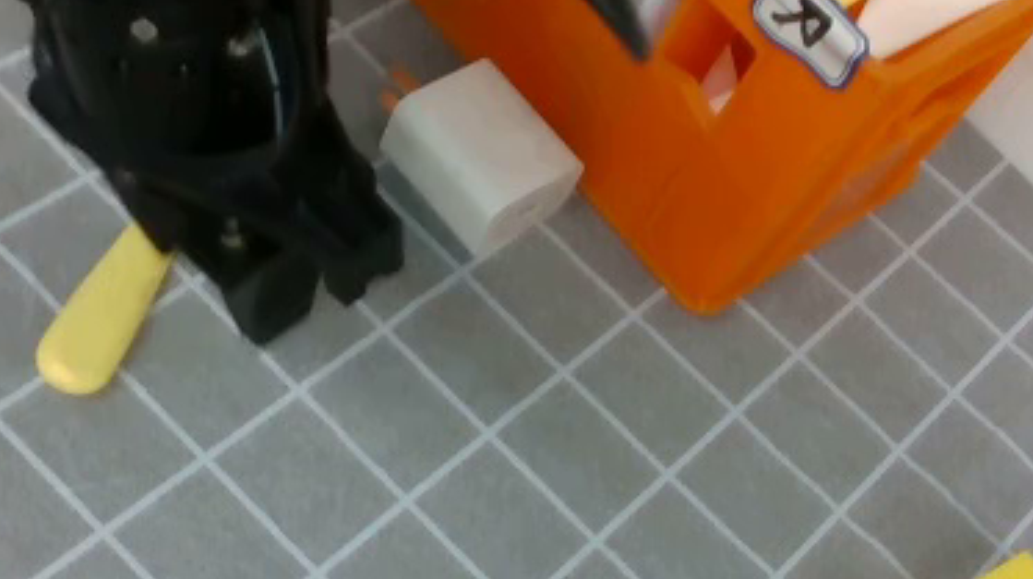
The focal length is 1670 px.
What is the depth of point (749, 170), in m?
0.522
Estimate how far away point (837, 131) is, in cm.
49.1
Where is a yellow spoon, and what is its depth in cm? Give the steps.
Position in the image: (90, 336)
Edge pixels: (75, 293), (138, 334)
Apparent size = √((138 − 75)² + (334 − 293)²) = 75 px
Physical size ≈ 2.2 cm
Depth = focal length × physical size ÷ apparent size = 1670 × 2.2 ÷ 75 = 49.0 cm
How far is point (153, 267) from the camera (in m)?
0.511
